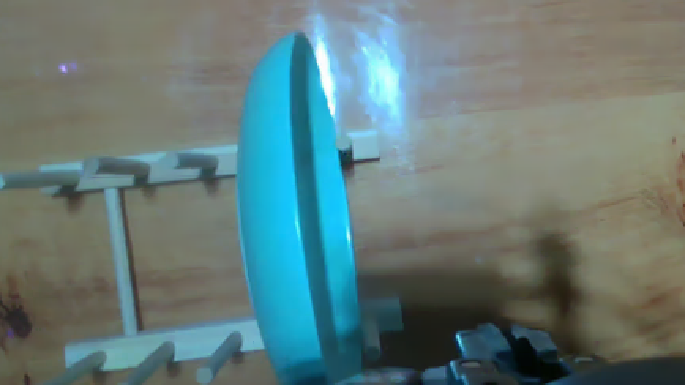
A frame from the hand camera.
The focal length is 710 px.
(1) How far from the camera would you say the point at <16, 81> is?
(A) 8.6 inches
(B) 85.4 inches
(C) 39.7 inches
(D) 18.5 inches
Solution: D
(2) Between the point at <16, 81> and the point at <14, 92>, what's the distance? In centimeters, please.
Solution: 0.7 centimeters
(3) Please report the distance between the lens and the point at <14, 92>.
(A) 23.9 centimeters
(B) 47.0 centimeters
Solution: B
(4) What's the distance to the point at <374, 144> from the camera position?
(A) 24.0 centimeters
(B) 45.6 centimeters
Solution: B
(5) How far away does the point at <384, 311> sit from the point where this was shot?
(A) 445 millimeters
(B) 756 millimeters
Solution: A
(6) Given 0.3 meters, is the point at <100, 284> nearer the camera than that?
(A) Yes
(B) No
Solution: B
